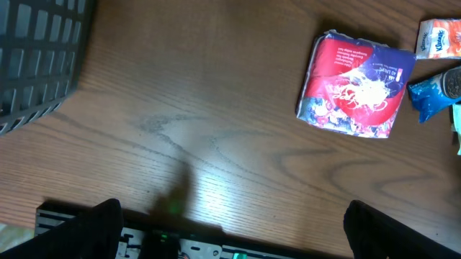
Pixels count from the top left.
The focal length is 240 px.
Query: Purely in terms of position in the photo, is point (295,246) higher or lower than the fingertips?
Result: lower
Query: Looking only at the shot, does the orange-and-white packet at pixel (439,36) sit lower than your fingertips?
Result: no
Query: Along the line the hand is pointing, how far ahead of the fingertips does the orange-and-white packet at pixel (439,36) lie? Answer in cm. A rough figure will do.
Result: 28
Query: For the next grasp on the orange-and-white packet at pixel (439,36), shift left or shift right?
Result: right
